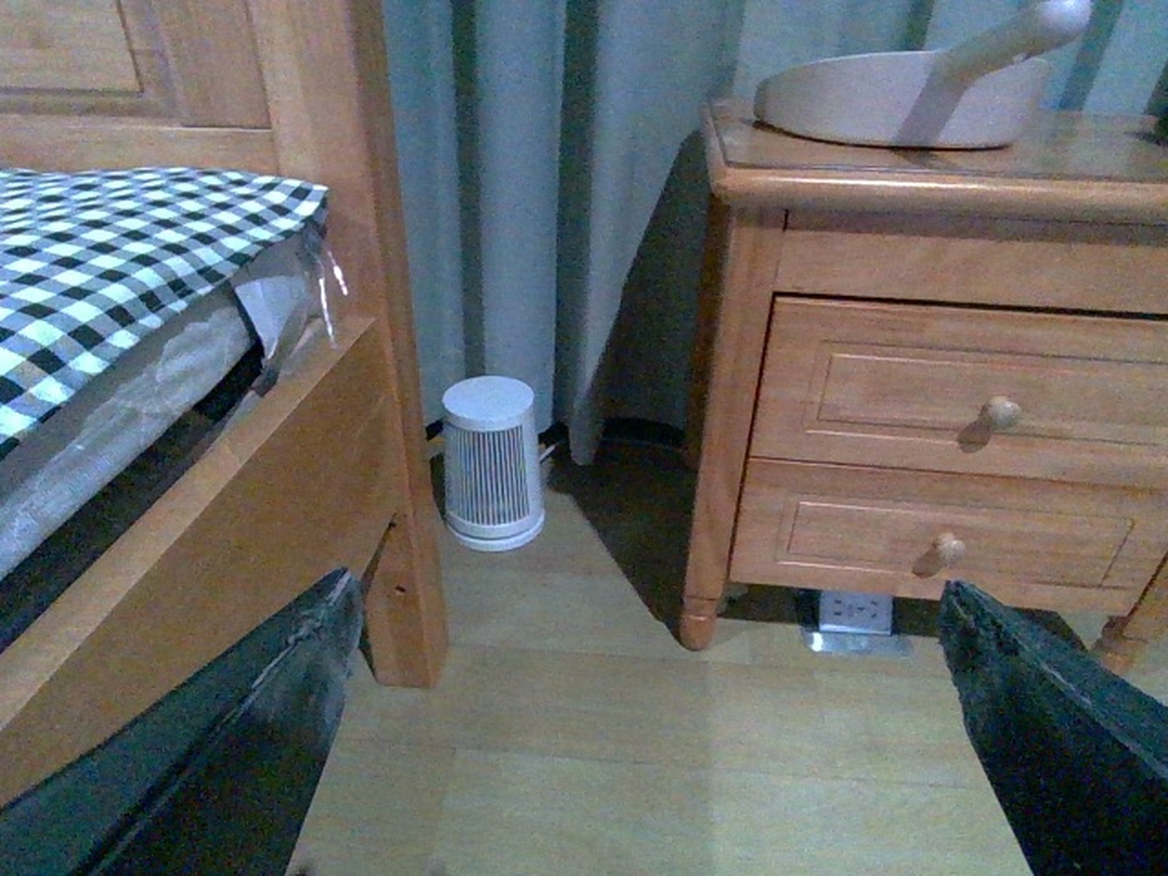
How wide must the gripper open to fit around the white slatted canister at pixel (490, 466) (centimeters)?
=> ~11.7 cm
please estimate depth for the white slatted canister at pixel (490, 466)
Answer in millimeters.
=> ~873 mm
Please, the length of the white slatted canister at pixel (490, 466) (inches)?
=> ~8.7 in
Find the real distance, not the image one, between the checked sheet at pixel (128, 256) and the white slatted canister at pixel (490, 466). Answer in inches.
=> ~22.5 in
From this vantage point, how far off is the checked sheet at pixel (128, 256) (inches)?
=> ~12.6 in
